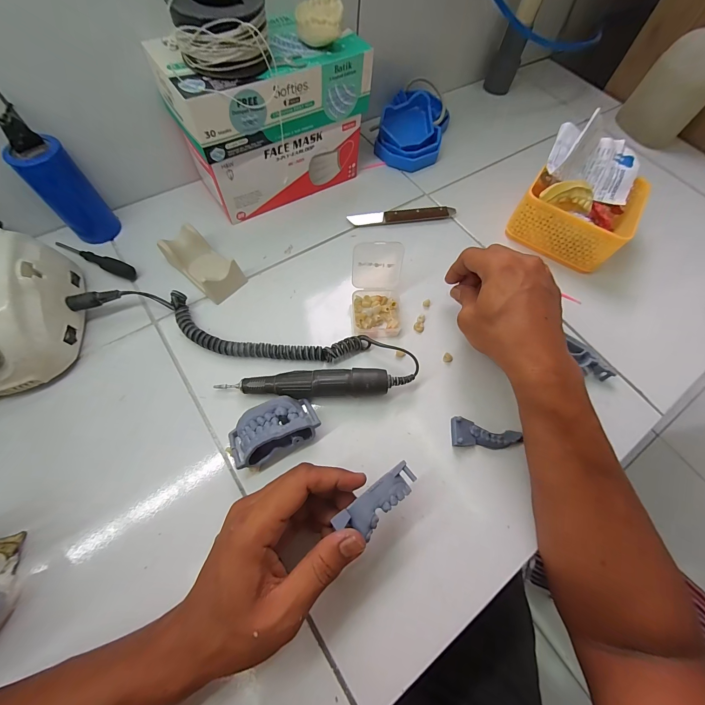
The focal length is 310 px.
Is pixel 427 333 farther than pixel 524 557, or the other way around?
pixel 427 333

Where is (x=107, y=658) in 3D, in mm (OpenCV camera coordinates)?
(-156, 196, 196)

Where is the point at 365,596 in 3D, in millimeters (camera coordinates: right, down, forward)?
(12, 202, 254)

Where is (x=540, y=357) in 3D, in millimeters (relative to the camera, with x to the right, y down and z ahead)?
(153, 4, 248)

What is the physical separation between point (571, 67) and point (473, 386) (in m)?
0.749

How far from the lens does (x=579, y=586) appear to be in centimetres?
24.2

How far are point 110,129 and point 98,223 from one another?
11.2 centimetres

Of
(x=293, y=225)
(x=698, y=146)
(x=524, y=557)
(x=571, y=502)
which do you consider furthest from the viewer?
(x=698, y=146)

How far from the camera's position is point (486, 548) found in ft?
0.886

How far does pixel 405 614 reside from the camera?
0.251 metres

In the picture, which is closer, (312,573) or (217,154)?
(312,573)

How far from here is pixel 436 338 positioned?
1.168ft

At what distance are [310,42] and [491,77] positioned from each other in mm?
420

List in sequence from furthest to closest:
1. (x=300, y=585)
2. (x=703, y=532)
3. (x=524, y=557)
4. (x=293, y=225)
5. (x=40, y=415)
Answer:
(x=703, y=532), (x=293, y=225), (x=40, y=415), (x=524, y=557), (x=300, y=585)

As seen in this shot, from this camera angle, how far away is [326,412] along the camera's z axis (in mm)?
315

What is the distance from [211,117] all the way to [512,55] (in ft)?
1.815

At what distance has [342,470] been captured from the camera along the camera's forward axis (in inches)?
9.19

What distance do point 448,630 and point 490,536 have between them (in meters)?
0.080

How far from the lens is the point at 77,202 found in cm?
35.2

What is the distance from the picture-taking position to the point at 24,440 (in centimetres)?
31.5

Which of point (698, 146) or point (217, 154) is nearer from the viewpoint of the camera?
point (217, 154)

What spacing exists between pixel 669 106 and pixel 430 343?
1.874 ft

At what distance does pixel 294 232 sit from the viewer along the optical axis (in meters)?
0.412
